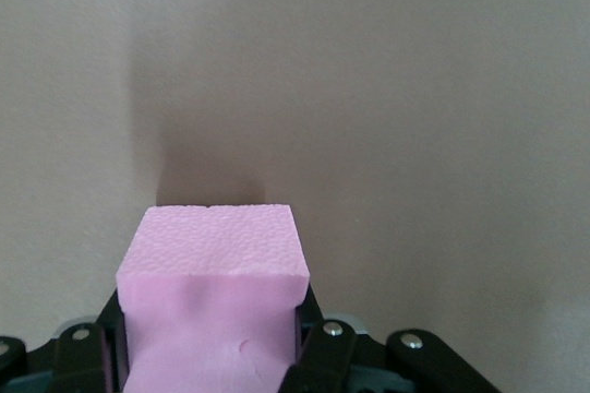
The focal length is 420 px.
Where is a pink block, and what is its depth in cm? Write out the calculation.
Position in the image: (213, 278)
Edges: (119, 300), (301, 300)
Span in the image = 301 - 119 = 182 px
True span ≈ 5.5 cm
Distance = focal length × true span / span in the image = 420 × 5.5 / 182 = 12.7 cm
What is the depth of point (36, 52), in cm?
17.4
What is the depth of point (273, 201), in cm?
19.1
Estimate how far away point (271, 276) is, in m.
0.127
